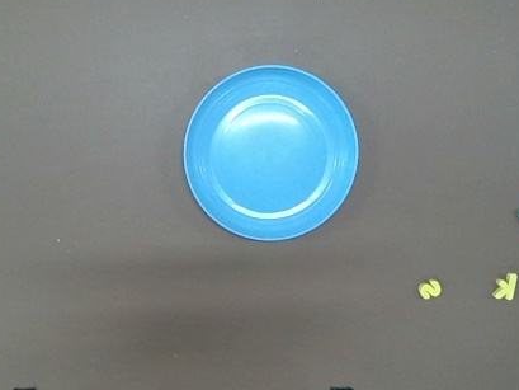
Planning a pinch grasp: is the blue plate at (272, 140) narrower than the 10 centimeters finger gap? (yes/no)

No.

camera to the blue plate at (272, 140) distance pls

Estimated at 57.0 centimeters.

